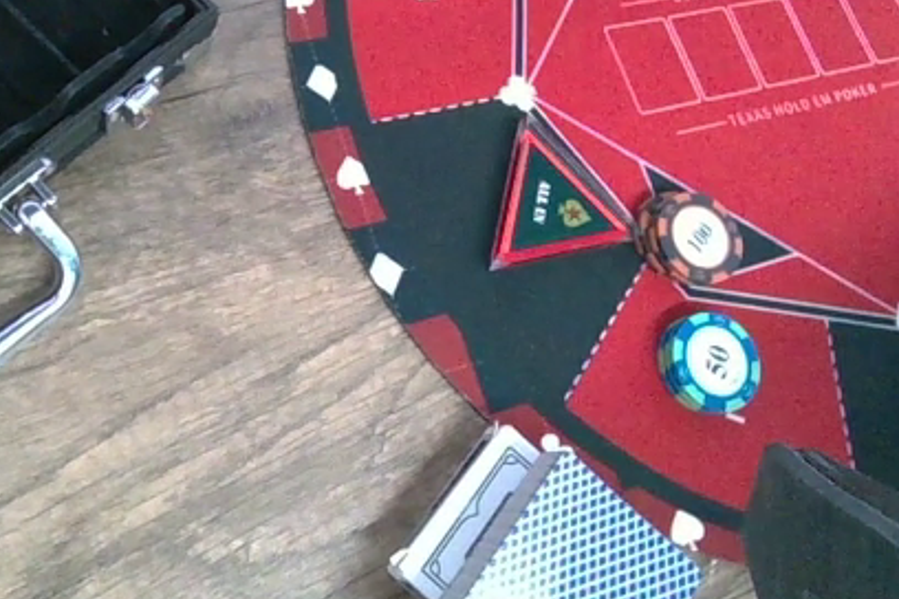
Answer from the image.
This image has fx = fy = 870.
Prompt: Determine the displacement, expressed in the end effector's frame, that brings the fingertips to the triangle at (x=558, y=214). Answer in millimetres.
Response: Right 89 millimetres; down 89 millimetres; forward 251 millimetres.

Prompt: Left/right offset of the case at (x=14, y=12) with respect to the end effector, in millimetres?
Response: Left 125 millimetres.

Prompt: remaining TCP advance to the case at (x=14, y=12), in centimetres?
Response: 25.0 centimetres.

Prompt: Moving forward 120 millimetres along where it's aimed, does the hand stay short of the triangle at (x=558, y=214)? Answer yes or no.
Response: Yes.

